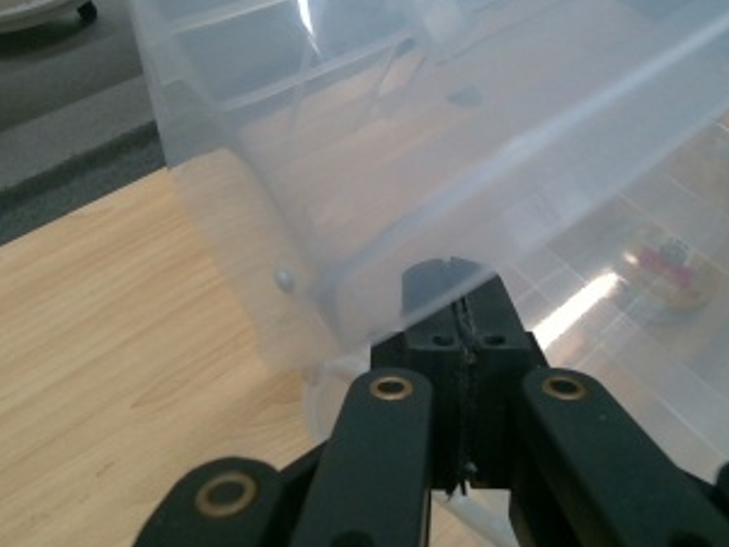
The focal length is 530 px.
Input: Checking: how far is the spot at pixel (456, 366) from my camera right now in inches?
Output: Approximately 3.3 inches.
Input: Along the viewing direction, how far away is the spot at pixel (35, 52) in inches?
Output: It's about 62.1 inches away.
Input: Camera distance of the spot at pixel (3, 315) in inches?
Output: The camera is 14.8 inches from the spot at pixel (3, 315).
Input: Pick the nearer of the spot at pixel (52, 78) and the spot at pixel (635, 386).
Output: The spot at pixel (635, 386), by the look of it.
